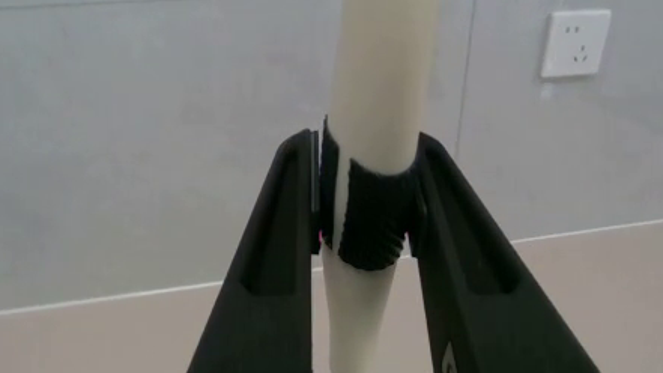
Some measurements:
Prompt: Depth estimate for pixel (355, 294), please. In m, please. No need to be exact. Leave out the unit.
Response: 0.11

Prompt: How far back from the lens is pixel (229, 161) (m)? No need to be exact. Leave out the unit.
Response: 0.60

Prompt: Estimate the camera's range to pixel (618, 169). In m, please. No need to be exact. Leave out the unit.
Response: 0.76

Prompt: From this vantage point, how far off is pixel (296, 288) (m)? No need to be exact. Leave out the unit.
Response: 0.08

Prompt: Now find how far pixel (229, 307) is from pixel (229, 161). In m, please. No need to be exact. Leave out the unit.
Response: 0.54

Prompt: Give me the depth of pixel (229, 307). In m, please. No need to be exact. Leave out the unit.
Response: 0.07

